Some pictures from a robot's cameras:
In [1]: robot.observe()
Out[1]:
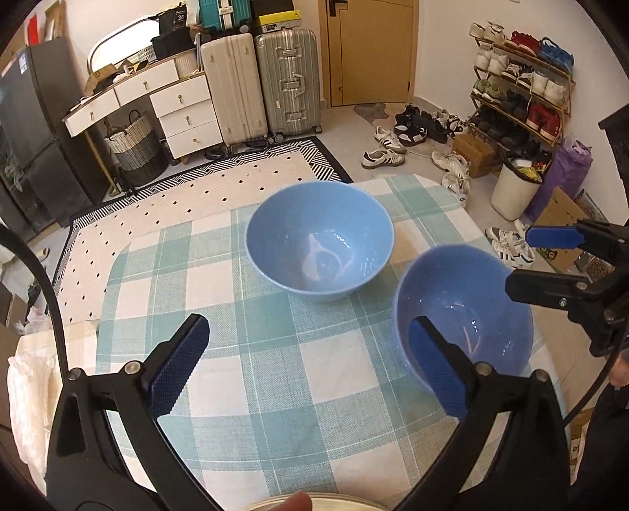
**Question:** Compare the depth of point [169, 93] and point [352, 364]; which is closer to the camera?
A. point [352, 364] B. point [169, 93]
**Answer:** A.

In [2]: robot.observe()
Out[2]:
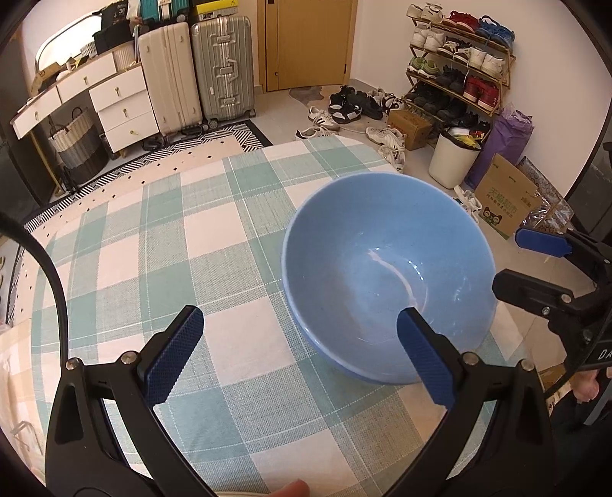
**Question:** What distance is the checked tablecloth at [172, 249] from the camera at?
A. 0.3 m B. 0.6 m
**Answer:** A.

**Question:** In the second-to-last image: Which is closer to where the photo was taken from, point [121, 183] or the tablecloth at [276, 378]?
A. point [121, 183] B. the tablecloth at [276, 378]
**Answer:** B.

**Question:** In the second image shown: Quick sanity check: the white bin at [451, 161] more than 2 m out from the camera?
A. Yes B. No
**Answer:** B.

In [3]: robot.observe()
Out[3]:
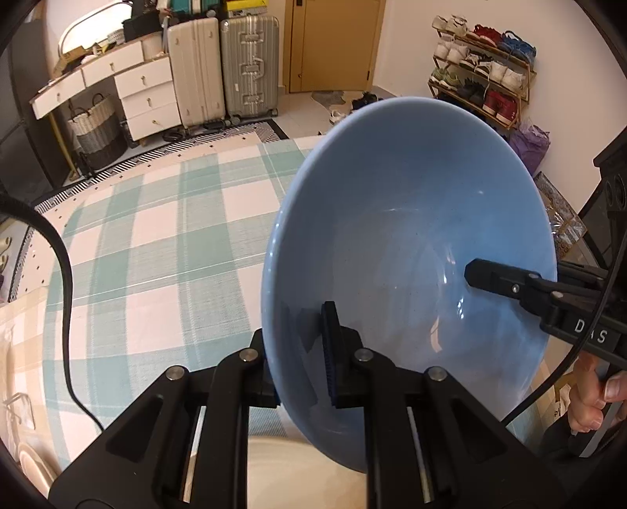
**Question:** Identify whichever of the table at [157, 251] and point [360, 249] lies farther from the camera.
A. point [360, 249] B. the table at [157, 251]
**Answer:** B.

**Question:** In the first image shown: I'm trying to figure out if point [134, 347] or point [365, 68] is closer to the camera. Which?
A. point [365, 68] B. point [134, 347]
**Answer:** B.

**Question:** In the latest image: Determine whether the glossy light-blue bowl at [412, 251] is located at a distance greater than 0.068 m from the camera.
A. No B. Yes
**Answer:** B.

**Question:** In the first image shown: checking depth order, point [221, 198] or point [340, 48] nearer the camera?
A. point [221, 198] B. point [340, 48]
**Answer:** A.

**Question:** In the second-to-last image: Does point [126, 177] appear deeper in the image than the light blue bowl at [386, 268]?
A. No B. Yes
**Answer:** B.

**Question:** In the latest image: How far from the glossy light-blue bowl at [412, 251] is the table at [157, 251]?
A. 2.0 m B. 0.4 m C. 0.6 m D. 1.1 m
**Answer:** B.

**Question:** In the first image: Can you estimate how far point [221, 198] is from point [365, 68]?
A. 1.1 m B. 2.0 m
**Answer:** B.

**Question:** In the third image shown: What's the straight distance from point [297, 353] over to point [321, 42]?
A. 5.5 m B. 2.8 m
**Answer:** B.

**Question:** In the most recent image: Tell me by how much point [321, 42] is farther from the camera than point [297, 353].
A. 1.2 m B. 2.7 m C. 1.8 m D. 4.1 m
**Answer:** C.

